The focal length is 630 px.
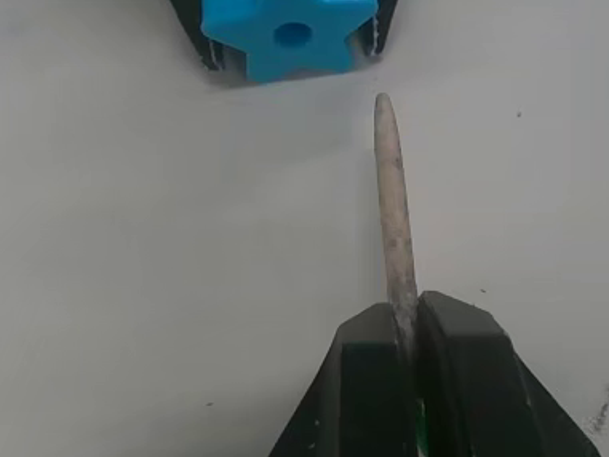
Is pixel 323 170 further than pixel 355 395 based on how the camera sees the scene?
Yes

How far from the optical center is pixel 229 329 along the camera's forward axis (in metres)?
0.117

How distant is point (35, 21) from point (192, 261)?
2.81 inches

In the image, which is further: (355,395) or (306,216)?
(306,216)

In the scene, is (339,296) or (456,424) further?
(339,296)

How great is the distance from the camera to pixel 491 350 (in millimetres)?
74

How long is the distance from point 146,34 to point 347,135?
0.172ft

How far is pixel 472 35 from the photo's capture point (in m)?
0.136

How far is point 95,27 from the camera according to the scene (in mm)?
147

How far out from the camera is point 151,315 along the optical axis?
0.393 ft

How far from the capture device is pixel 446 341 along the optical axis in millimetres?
76

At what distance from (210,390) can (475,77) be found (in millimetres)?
83

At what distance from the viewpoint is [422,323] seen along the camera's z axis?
0.088m

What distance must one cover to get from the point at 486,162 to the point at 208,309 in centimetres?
6.1

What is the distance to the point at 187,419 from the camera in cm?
11.2

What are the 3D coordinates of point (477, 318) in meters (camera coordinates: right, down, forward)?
(0.023, 0.012, 0.082)

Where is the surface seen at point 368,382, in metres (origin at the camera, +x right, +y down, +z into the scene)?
(0.007, 0.018, 0.071)

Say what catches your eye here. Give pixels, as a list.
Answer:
- lace [392, 208]
